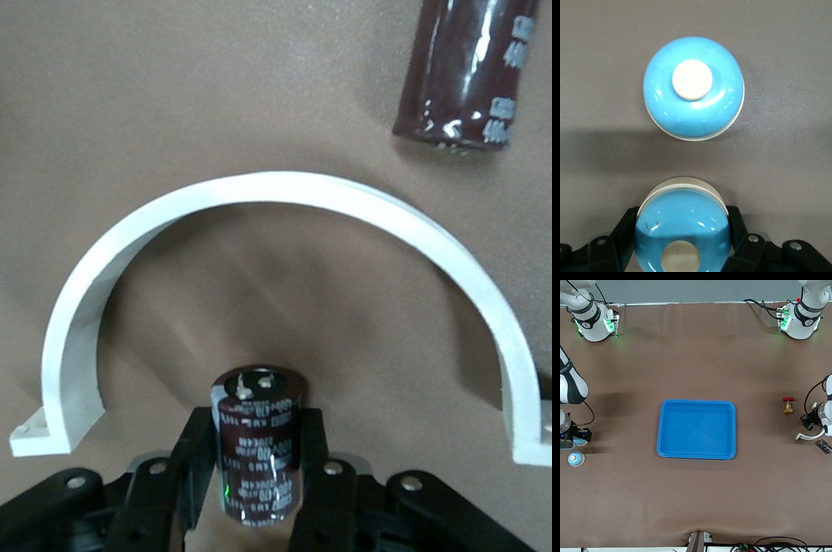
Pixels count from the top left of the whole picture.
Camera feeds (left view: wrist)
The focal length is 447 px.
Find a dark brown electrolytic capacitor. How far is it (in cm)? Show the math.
Pixel: (258, 443)
Edges: (253, 526), (258, 366)
Size in the image = sqrt((258 - 253)**2 + (526 - 366)**2) = 160 px
Actual size ~ 5.1 cm
Depth = focal length * actual size / size in the image = 447 * 5.1 / 160 = 14.2 cm
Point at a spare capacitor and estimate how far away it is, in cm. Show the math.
Pixel: (472, 71)
Edges: (411, 56), (518, 79)
Size in the image = sqrt((518 - 411)**2 + (79 - 56)**2) = 109 px
Actual size ~ 2.6 cm
Depth = focal length * actual size / size in the image = 447 * 2.6 / 109 = 10.7 cm
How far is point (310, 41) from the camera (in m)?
0.129
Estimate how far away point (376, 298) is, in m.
0.148
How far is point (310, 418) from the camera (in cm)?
15.2
